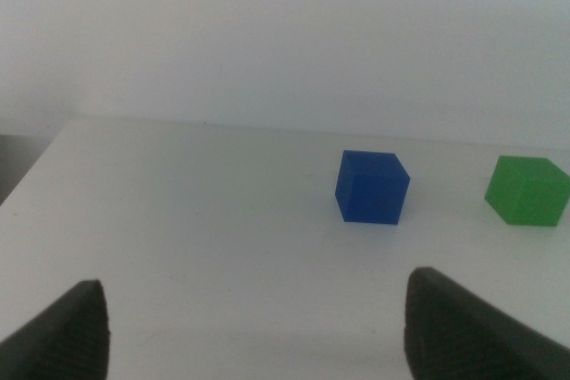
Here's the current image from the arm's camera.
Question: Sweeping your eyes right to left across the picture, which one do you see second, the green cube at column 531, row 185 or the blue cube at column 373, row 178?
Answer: the blue cube

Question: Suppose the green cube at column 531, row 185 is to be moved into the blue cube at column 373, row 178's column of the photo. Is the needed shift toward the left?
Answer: yes

